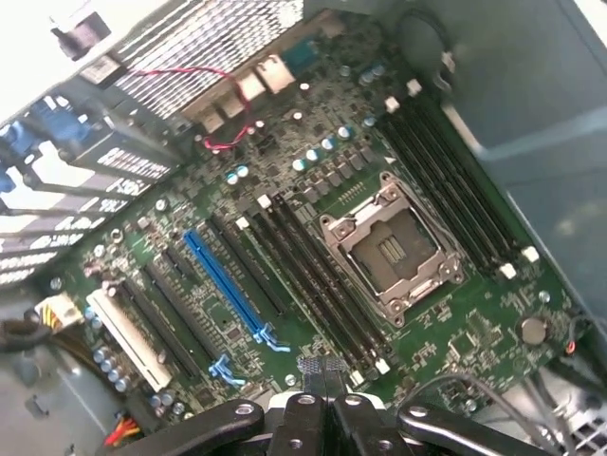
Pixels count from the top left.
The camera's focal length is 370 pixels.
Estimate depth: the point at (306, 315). It's about 28.1 centimetres away.
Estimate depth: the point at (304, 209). It's about 28.6 centimetres away.
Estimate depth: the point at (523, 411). It's about 31.1 centimetres away.
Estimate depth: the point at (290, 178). It's about 28.5 centimetres away.
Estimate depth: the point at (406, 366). It's about 29.0 centimetres away.
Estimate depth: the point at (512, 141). It's about 24.1 centimetres away.
